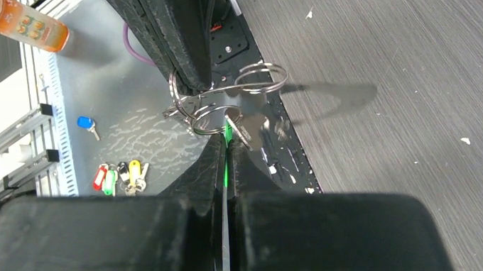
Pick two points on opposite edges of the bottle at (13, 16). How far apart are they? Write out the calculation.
Physical size ≈ 7.4 cm
Opposite edges: (5, 36), (19, 3)
Apparent size = √((19 - 5)² + (36 - 3)²) = 36 px
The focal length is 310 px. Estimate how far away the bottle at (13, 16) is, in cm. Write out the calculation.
Depth = focal length × physical size / apparent size = 310 × 7.4 / 36 = 63.7 cm
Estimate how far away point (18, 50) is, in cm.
221.0
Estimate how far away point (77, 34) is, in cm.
73.5
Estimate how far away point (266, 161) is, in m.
0.479
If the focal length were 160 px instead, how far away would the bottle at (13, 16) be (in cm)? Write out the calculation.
Depth = focal length × physical size / apparent size = 160 × 7.4 / 36 = 32.9 cm
